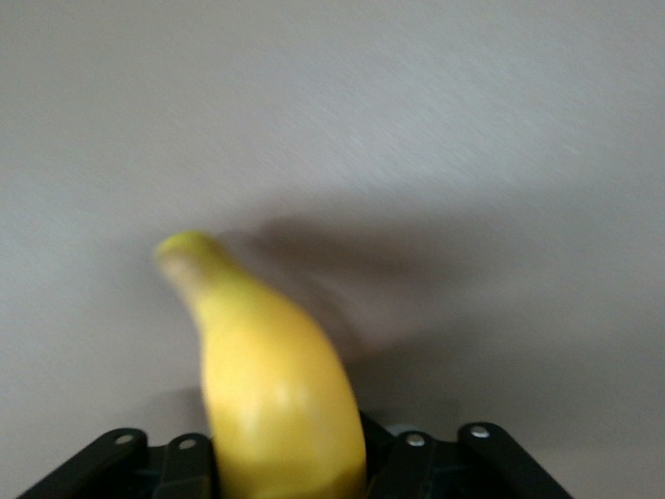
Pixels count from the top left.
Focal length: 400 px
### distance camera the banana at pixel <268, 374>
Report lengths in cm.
about 9.8 cm

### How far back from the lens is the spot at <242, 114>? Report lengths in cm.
about 13.4 cm

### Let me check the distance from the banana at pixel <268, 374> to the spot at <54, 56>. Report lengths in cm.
about 13.2 cm

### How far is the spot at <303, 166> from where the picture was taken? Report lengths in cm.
about 13.4 cm

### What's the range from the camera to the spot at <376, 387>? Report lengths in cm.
about 14.4 cm

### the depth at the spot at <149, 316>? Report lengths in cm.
about 14.9 cm

